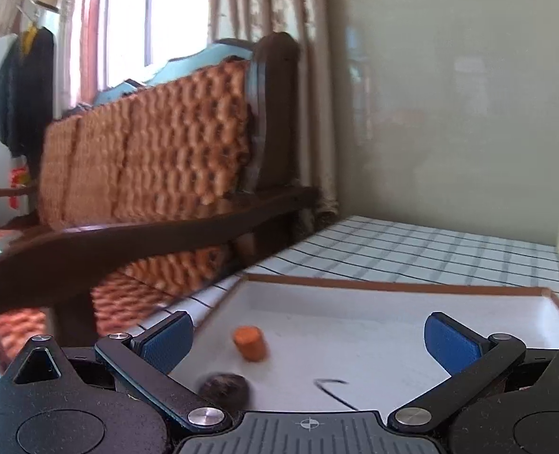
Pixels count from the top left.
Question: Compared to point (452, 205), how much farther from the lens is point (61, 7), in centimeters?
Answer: 81.6

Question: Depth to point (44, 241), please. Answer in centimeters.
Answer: 31.2

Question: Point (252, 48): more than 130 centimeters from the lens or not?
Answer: nope

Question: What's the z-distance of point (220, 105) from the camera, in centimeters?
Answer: 70.1

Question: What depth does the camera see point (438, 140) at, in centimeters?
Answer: 62.3

